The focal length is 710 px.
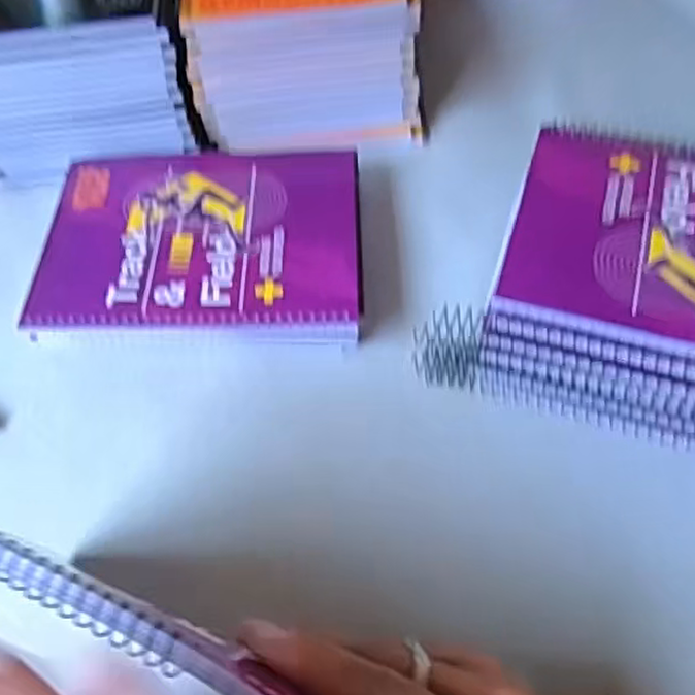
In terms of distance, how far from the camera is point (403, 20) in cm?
46.6

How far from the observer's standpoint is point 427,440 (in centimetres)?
40.1

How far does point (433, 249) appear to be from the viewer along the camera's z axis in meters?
0.481

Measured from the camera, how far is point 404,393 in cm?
41.2

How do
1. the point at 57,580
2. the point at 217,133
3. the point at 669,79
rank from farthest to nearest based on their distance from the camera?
the point at 669,79, the point at 217,133, the point at 57,580

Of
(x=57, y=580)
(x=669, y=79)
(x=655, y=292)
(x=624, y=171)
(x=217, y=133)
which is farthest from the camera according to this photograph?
(x=669, y=79)

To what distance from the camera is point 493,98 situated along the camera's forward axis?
58.1 cm

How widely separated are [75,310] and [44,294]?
0.083 feet

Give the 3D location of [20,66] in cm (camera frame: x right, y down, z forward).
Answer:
(-22.0, -18.9, 45.4)

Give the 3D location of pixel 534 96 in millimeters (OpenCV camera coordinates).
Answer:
(152, -206, 590)

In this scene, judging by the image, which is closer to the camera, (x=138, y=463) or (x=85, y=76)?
(x=138, y=463)

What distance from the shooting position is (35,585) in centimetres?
21.5

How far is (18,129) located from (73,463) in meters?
0.250

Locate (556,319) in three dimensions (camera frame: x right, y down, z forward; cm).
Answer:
(10.4, -1.5, 36.9)

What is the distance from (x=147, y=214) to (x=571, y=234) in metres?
0.256

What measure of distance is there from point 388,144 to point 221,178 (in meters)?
0.141

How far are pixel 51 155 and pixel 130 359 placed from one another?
187 mm

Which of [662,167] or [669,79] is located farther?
[669,79]

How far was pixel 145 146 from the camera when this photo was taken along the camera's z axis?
1.656 feet

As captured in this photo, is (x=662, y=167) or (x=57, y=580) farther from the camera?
(x=662, y=167)

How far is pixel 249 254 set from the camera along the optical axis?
43.1cm

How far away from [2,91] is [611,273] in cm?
40.3

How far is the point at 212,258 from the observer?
430 millimetres
